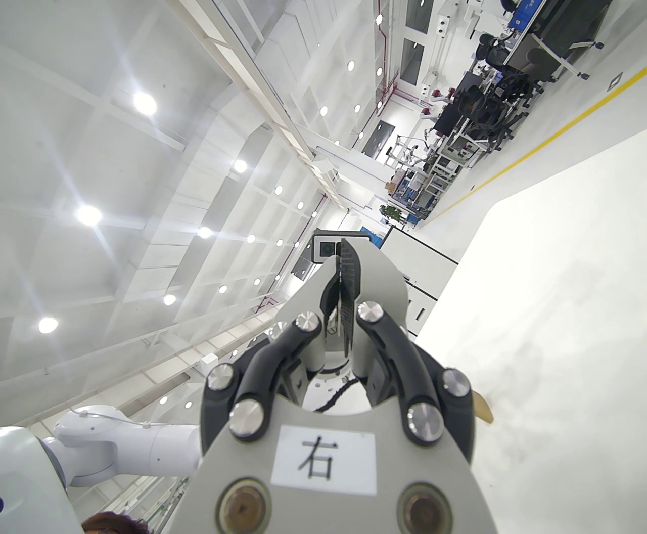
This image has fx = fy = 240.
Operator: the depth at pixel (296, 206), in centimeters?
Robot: The depth is 584.6 cm.
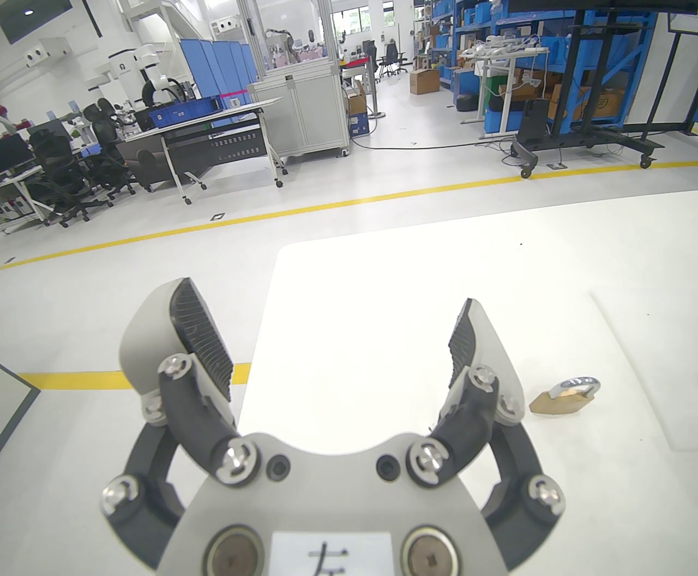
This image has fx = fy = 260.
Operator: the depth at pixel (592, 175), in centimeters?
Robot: The depth is 178.3 cm.
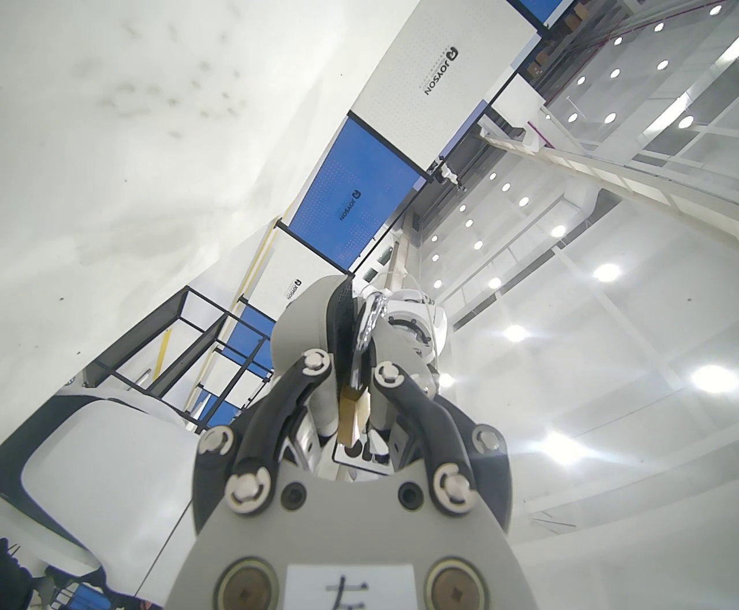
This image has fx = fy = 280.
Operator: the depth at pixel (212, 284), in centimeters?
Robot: The depth is 278.3 cm.
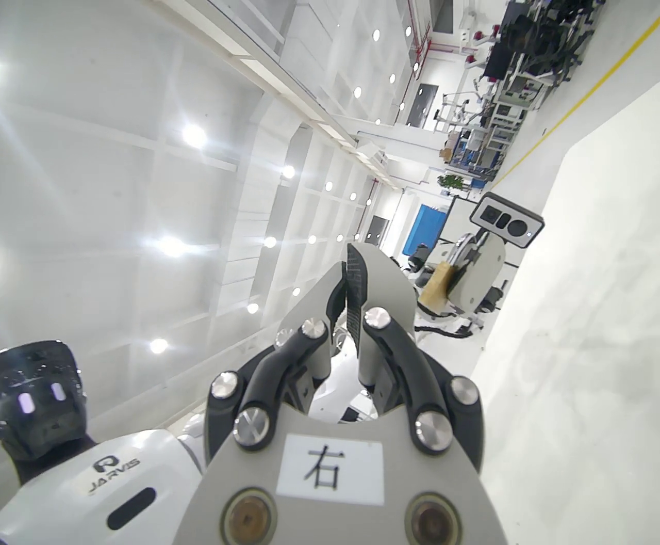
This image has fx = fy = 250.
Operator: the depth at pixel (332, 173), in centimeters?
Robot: The depth is 543.2 cm.
